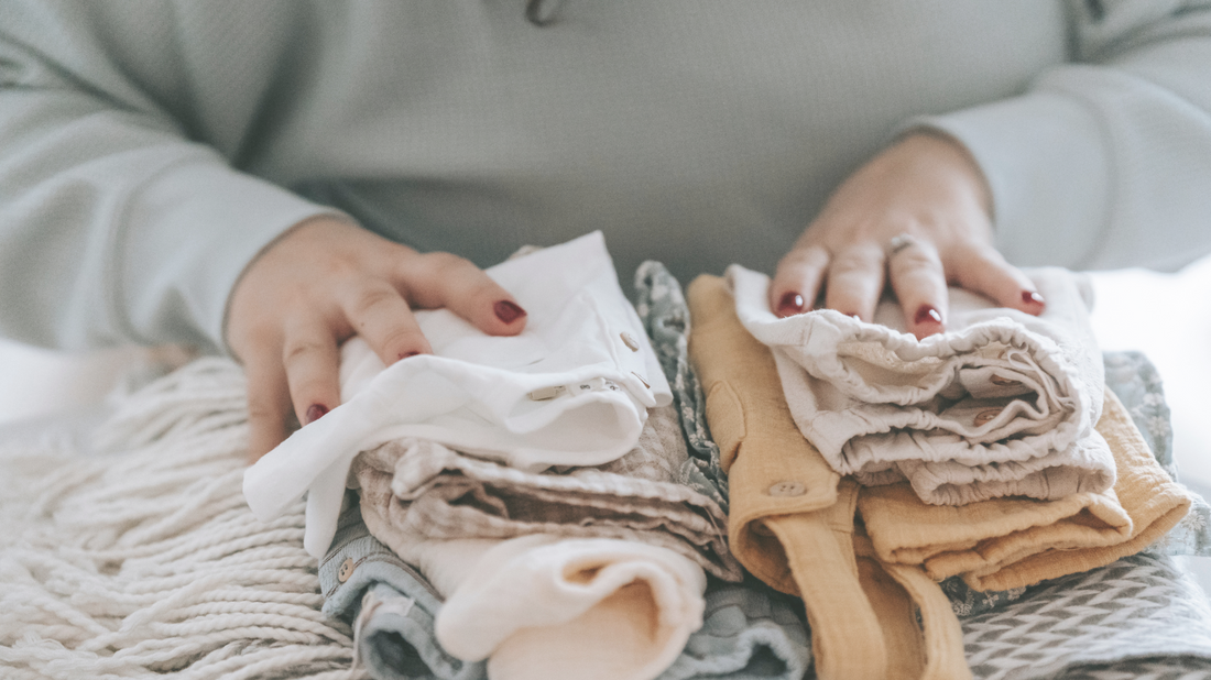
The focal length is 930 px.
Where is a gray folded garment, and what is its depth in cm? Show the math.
Position in the image: (546, 497)
Endpoints: (350, 480), (721, 508)
Size in the image = sqrt((721 - 350)**2 + (508 - 480)**2) = 372 px
True size ~ 17.5 cm
Depth = focal length * true size / size in the image = 930 * 17.5 / 372 = 43.8 cm
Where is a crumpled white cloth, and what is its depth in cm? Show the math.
Position in the image: (487, 388)
Endpoints: (243, 490), (640, 324)
Size in the image = sqrt((640 - 243)**2 + (490 - 324)**2) = 430 px
True size ~ 21.1 cm
Depth = focal length * true size / size in the image = 930 * 21.1 / 430 = 45.6 cm
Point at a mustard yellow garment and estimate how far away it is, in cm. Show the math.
Position in the image: (1033, 524)
Endpoints: (875, 550), (1186, 493)
Size in the image = sqrt((1186 - 875)**2 + (550 - 493)**2) = 316 px
True size ~ 15.3 cm
Depth = focal length * true size / size in the image = 930 * 15.3 / 316 = 45.0 cm
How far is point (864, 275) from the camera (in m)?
0.571
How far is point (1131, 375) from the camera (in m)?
0.593
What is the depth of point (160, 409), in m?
0.623
